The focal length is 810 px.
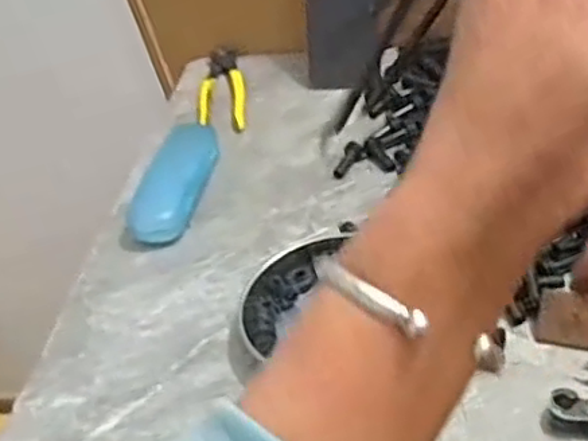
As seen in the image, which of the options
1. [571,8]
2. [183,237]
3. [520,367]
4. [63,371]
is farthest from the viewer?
[183,237]

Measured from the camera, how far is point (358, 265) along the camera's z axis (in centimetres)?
22.2

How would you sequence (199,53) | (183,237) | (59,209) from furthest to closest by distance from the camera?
1. (59,209)
2. (199,53)
3. (183,237)

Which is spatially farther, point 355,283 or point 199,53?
point 199,53

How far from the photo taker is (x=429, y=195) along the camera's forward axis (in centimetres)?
21.7

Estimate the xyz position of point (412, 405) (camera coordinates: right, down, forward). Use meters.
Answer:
(0.033, 0.052, 0.228)

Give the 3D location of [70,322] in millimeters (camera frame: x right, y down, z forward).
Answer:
(-172, 79, 652)

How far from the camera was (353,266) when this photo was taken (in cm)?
22.3

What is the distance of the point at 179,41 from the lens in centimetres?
99.0

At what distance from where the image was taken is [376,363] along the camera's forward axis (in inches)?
8.58

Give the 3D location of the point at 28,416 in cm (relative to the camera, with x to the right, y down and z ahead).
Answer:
(-17.9, 13.3, 57.3)

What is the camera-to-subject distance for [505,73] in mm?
209

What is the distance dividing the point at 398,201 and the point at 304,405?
0.06m

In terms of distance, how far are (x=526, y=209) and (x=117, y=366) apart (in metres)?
0.44

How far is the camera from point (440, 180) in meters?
0.22

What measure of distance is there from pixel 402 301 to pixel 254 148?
1.935 ft

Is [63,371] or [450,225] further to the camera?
[63,371]

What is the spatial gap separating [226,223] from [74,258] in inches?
40.47

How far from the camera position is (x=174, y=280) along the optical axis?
66.4 cm

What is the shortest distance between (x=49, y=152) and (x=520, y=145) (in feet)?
4.76

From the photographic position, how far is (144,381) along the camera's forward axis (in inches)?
23.01

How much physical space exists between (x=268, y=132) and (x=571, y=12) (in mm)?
626

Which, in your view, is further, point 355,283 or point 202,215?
point 202,215
